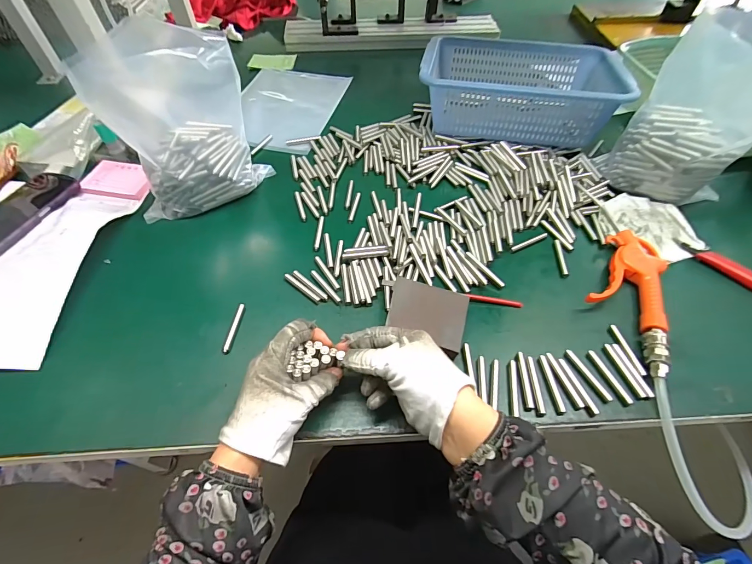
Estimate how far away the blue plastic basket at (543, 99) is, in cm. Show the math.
Edge pixels: (419, 77), (640, 92)
Physical size ≈ 37.0 cm
Size in the image = √((640 − 419)² + (92 − 77)²) = 222 px
Focal length ≈ 370 px
Distance from the camera = focal length × physical size / size in the image = 370 × 37.0 / 222 = 61.7 cm
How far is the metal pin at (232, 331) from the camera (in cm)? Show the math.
Edge pixels: (243, 303), (224, 354)
Physical size ≈ 5.9 cm
Size in the image = √((243 − 224)² + (354 − 303)²) = 54 px
Distance from the camera = focal length × physical size / size in the image = 370 × 5.9 / 54 = 40.4 cm
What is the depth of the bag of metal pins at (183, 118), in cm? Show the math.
Edge pixels: (127, 17), (229, 202)
Physical size ≈ 26.4 cm
Size in the image = √((229 − 127)² + (202 − 17)²) = 211 px
Distance from the camera = focal length × physical size / size in the image = 370 × 26.4 / 211 = 46.3 cm
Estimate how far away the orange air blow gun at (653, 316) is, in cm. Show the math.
Edge pixels: (649, 242), (652, 377)
Physical size ≈ 15.0 cm
Size in the image = √((652 − 649)² + (377 − 242)²) = 135 px
Distance from the camera = focal length × physical size / size in the image = 370 × 15.0 / 135 = 41.1 cm
